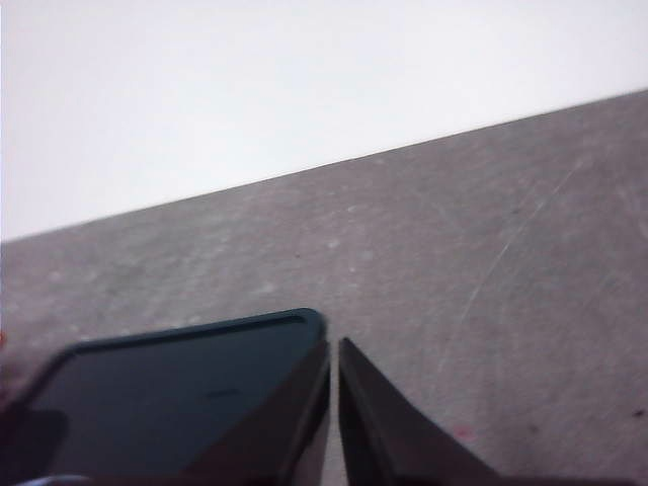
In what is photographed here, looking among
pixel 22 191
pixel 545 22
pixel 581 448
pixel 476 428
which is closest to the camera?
pixel 581 448

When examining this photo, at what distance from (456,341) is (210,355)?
7.49 inches

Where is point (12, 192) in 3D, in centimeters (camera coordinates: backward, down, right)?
(-77.4, -8.3, -53.9)

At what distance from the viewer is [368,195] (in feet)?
1.898

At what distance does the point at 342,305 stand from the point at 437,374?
4.51 inches

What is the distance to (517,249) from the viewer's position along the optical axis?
39.0cm

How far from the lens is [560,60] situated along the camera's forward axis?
0.623 meters

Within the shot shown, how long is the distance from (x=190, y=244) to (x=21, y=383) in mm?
241

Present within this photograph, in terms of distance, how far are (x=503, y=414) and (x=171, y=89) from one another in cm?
61.9

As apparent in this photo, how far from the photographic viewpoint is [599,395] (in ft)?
0.824

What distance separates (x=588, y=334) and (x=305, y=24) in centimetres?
51.8

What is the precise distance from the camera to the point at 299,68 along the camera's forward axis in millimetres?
647

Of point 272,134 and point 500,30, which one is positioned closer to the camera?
point 500,30

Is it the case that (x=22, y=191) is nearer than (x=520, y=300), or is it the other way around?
(x=520, y=300)

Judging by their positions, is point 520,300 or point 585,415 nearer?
point 585,415

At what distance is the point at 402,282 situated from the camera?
15.52 inches

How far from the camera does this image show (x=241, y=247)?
547 millimetres

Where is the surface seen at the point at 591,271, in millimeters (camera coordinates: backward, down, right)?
(-340, 22, 191)

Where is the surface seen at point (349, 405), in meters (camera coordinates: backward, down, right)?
(-0.091, 0.032, 0.003)

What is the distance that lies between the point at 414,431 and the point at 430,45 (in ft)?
2.075

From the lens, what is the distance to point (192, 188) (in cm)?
75.5

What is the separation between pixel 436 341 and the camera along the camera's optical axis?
32.1 centimetres

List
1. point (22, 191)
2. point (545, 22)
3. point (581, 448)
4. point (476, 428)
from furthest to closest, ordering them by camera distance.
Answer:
point (22, 191) > point (545, 22) > point (476, 428) > point (581, 448)
